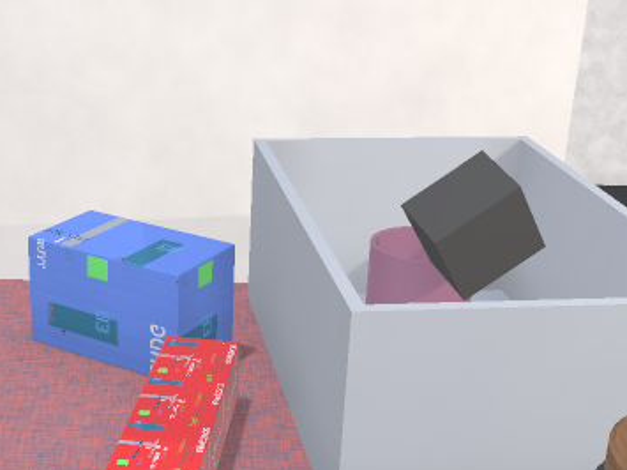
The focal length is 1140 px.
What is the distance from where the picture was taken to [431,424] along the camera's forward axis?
559 mm

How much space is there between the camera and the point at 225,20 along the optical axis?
0.979 metres

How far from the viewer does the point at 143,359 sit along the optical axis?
2.330ft

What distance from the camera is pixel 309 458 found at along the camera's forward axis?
62.8 centimetres

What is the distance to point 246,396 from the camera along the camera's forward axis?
0.697 metres

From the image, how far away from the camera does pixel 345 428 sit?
550mm

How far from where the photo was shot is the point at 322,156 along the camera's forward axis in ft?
2.660

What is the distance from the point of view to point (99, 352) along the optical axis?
72.6cm

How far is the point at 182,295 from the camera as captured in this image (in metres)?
0.688
